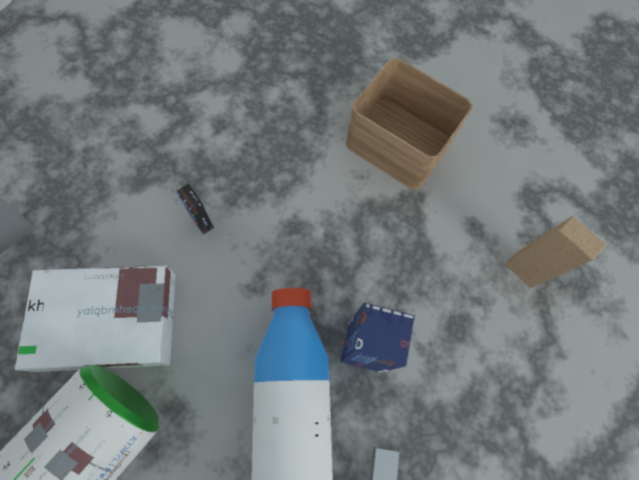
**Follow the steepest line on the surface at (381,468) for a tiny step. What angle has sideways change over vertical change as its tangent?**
90 deg.

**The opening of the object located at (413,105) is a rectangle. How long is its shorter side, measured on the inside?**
7 centimetres.

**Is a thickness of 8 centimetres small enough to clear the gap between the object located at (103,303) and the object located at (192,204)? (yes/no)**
No.

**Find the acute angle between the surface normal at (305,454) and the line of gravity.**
18 deg.

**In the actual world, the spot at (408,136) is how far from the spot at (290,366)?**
24 centimetres.

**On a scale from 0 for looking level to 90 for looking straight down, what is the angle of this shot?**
70 deg.

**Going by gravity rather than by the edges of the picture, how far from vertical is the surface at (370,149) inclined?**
0 deg.

